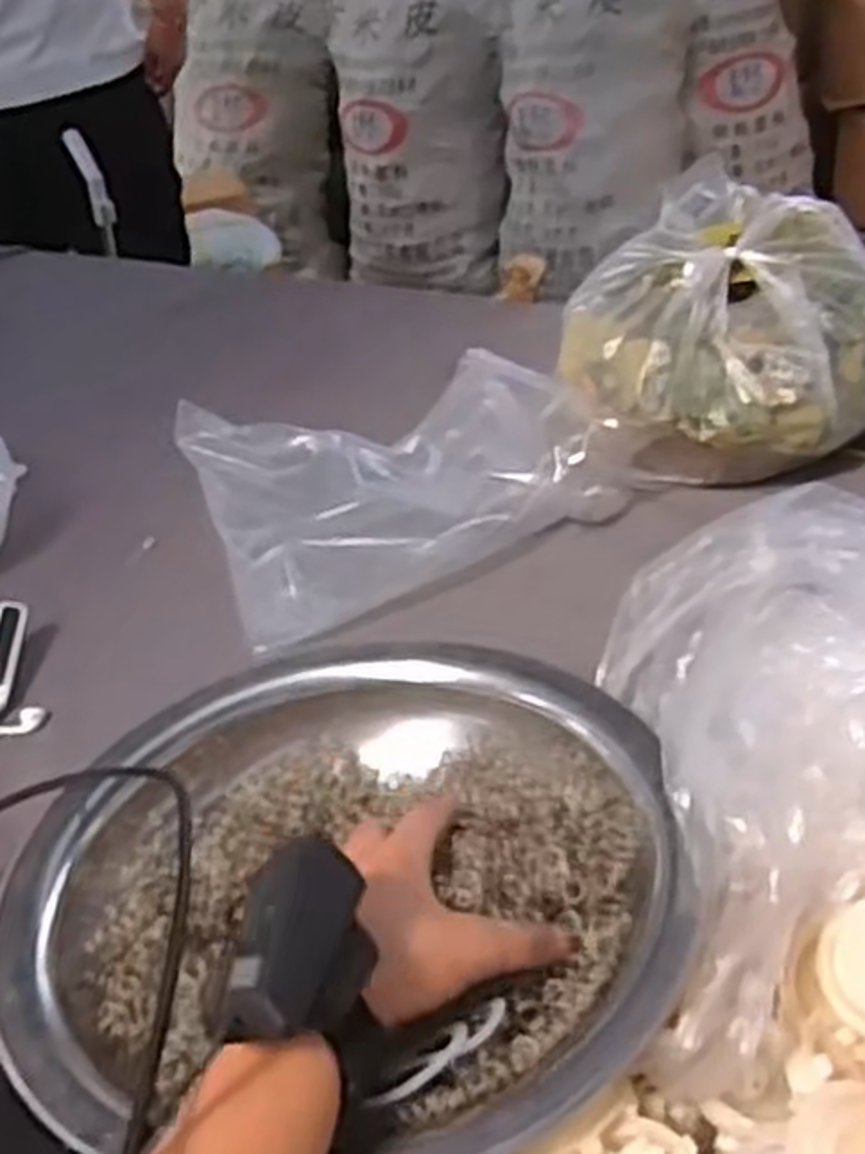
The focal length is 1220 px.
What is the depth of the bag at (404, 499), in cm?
91.0
